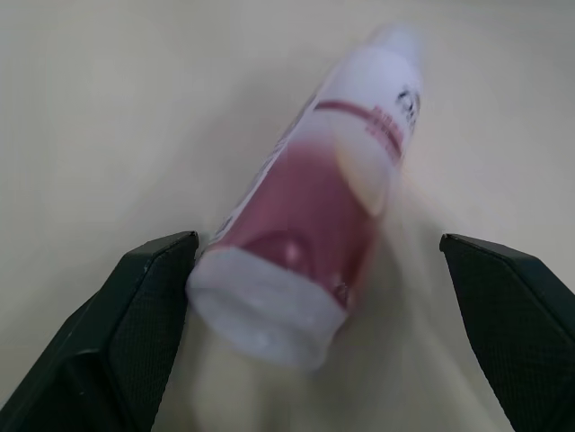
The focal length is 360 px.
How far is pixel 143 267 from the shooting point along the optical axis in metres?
0.070

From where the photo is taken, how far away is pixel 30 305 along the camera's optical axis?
94 millimetres

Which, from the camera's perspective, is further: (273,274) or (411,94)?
(411,94)

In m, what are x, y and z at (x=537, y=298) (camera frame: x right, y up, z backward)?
(0.047, -0.015, -0.064)

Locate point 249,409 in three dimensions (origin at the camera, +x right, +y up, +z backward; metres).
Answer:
(-0.009, -0.050, -0.091)

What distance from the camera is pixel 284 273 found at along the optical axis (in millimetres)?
77

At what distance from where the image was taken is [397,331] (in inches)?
4.17

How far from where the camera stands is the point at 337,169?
95 millimetres

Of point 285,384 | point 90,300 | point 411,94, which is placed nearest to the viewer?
point 90,300

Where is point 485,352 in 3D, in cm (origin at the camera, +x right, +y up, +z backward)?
(4.5, -3.0, -7.7)

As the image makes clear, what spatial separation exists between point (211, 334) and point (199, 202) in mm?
45

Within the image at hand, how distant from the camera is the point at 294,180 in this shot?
92 millimetres

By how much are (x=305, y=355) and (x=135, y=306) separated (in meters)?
0.042

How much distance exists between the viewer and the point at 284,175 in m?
0.091

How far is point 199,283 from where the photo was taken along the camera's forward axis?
80 mm

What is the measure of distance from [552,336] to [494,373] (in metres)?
0.019

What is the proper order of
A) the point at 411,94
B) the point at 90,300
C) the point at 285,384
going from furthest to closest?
the point at 411,94
the point at 285,384
the point at 90,300

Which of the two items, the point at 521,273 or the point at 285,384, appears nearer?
the point at 521,273

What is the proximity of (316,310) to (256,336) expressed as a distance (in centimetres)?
1.8

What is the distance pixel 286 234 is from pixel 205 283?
0.071 feet

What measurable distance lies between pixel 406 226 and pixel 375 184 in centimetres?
3.6

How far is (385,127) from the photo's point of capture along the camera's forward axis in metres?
0.114

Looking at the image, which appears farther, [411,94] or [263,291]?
[411,94]
